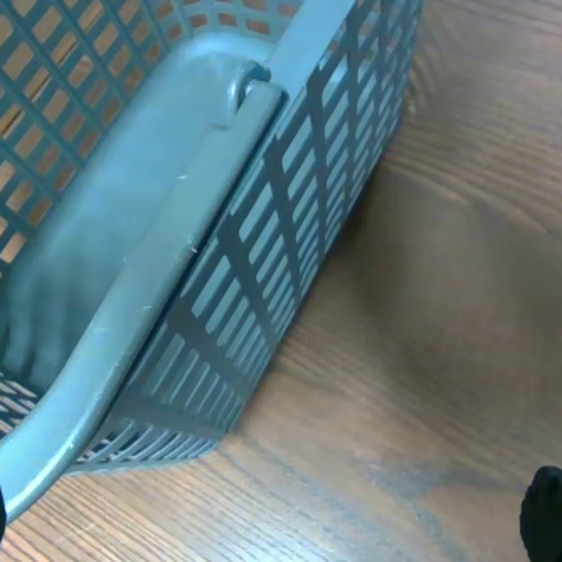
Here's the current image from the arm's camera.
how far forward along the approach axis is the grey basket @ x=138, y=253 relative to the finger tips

Approximately 7 cm.

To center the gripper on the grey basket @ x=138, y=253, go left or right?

Pretty sure it's left.

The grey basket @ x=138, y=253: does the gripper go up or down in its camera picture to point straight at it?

Up in the wrist-cam view.

